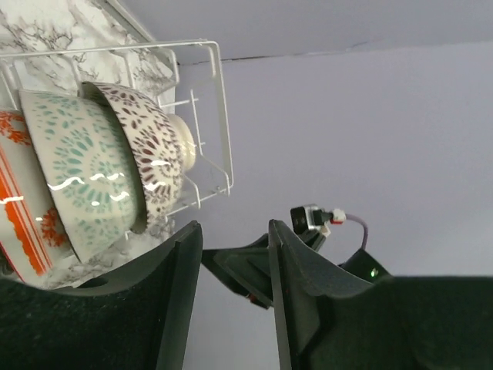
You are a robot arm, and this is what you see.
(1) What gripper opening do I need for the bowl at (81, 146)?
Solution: The bowl at (81, 146): about 0.047m.
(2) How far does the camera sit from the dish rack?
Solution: It's about 0.722m away.
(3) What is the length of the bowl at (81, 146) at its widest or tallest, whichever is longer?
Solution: About 0.092m.
